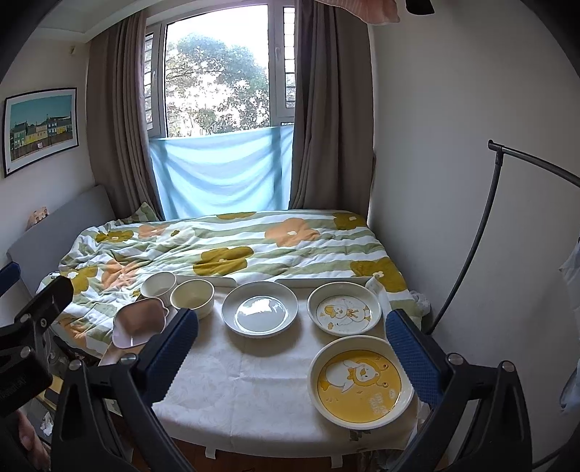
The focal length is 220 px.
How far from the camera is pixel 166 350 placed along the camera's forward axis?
0.077m

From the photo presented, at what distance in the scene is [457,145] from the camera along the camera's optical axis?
56.9 centimetres

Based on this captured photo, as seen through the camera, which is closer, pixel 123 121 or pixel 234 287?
pixel 234 287

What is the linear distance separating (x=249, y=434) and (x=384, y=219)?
133.3cm

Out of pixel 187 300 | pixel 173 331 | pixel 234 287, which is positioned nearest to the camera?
pixel 173 331

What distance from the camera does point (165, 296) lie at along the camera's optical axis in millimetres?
502

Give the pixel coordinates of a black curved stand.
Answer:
[482, 225]

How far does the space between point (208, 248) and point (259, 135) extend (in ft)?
3.026

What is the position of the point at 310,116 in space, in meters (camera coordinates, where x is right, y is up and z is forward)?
(0.130, 0.854, 1.264)

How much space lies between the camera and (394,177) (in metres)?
1.118

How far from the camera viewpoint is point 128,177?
1.363m

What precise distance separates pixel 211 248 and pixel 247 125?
3.245 feet

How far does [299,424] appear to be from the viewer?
283 mm

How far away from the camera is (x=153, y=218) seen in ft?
5.161

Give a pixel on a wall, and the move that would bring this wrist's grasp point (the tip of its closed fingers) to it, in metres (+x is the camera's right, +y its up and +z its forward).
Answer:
[453,182], offset (0.606, 0.283, 0.508)

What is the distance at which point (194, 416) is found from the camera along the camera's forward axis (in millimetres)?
283

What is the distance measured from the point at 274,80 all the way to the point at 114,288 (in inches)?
66.18

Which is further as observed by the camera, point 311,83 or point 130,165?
point 130,165

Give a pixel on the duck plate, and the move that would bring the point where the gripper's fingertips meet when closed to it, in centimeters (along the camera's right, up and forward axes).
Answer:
(344, 312), offset (13.0, -11.9, 38.3)

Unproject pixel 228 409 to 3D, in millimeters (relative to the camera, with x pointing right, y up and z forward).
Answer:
(-109, -283, 305)

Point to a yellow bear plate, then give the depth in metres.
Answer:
(363, 383), 0.336 metres
